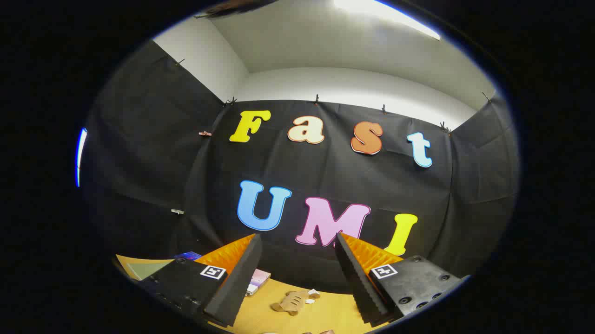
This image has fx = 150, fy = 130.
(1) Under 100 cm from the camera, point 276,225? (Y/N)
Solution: Y.
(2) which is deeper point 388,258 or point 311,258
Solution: Point 311,258.
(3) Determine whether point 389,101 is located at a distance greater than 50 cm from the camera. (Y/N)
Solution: Y.
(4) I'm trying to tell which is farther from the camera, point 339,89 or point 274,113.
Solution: Point 339,89.
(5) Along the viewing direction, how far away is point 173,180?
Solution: ~79.9 cm.
